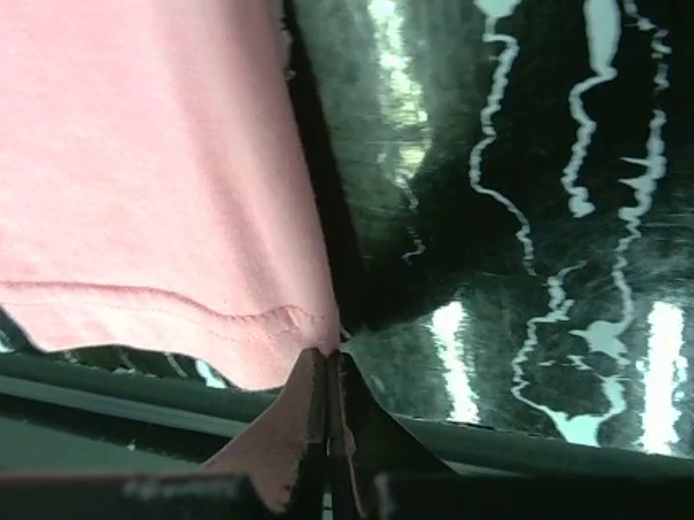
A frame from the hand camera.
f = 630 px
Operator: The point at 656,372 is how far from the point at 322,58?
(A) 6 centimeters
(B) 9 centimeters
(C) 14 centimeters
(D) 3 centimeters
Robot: B
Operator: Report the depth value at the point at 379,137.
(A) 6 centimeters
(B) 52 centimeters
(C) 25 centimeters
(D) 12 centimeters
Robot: D
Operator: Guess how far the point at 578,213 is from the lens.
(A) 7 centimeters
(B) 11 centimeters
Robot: B
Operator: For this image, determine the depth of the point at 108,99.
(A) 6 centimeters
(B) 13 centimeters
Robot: B
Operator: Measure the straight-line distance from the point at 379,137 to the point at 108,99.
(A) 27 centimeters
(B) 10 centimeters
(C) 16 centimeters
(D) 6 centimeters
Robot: D
